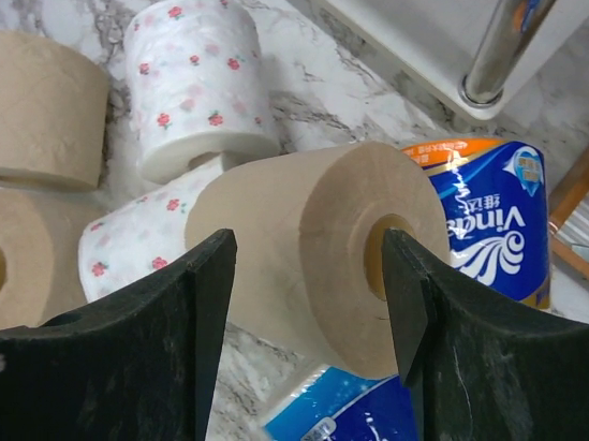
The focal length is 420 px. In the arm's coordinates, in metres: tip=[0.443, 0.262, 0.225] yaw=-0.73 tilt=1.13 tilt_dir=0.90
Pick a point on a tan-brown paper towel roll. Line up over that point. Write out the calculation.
Tan-brown paper towel roll: at (309, 215)
Spot straight below the gripper: (316, 244)
Error right in the image: about -0.002 m
Error up in the image: about 0.011 m
Image right, in the arm's axes = (cos(yaw), sin(yaw)) = (cos(-0.73), sin(-0.73)) = (0.745, -0.667)
Image up, in the arm's axes = (-sin(yaw), cos(yaw)) = (0.667, 0.745)
Move = error right * image right + error up * image up = -0.002 * (0.745, -0.667) + 0.011 * (0.667, 0.745) = (0.006, 0.010) m
New position = tip + move = (0.443, 0.262) + (0.006, 0.010) = (0.449, 0.272) m
Length of the move = sqrt(0.006^2 + 0.010^2) = 0.012 m
Already lined up (within 0.02 m)? 0.012 < 0.02, so yes
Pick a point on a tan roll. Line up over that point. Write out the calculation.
Tan roll: at (30, 231)
Spot straight below the gripper: (316, 244)
Error right in the image: about -0.202 m
Error up in the image: about 0.022 m
Image right, in the arm's axes = (cos(yaw), sin(yaw)) = (cos(-0.73), sin(-0.73)) = (0.745, -0.667)
Image up, in the arm's axes = (-sin(yaw), cos(yaw)) = (0.667, 0.745)
Move = error right * image right + error up * image up = -0.202 * (0.745, -0.667) + 0.022 * (0.667, 0.745) = (-0.136, 0.151) m
New position = tip + move = (0.443, 0.262) + (-0.136, 0.151) = (0.307, 0.413) m
Length of the move = sqrt((-0.136)^2 + 0.151^2) = 0.203 m
Already lined up (within 0.02 m)? 0.203 >= 0.02, so no
